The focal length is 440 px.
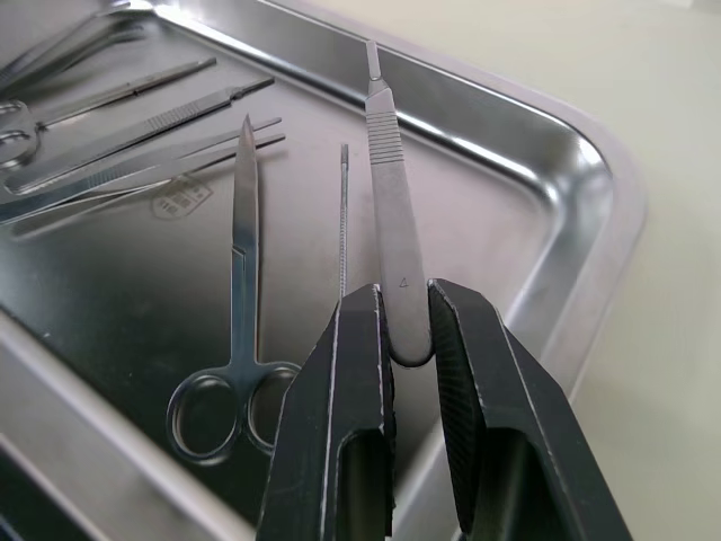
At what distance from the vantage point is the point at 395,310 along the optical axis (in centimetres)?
9.1

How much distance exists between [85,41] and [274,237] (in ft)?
0.528

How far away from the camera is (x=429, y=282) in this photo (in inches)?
3.76

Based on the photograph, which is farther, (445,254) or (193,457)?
(445,254)

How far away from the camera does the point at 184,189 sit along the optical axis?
184 mm

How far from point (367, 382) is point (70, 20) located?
262 mm

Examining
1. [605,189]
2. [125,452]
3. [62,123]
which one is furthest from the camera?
[62,123]

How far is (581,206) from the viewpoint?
17.3 centimetres

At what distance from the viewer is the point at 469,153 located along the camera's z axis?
19.6cm

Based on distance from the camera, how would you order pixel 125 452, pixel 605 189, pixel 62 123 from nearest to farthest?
1. pixel 125 452
2. pixel 605 189
3. pixel 62 123

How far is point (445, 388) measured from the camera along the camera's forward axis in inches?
2.98

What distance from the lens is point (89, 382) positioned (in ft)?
0.436

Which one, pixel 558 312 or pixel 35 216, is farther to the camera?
pixel 35 216

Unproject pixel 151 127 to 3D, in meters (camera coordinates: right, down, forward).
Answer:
(-0.096, -0.064, 0.203)

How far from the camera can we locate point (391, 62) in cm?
19.9

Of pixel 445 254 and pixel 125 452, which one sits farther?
pixel 445 254

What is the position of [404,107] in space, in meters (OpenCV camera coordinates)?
(0.020, -0.073, 0.203)

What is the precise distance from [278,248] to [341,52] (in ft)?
0.355

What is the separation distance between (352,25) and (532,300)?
0.151 metres

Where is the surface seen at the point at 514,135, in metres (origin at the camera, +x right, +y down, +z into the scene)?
(0.064, -0.055, 0.186)

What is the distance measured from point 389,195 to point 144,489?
0.319 ft

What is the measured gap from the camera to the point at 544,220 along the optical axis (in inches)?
7.10

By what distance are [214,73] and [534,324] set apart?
20.0 cm
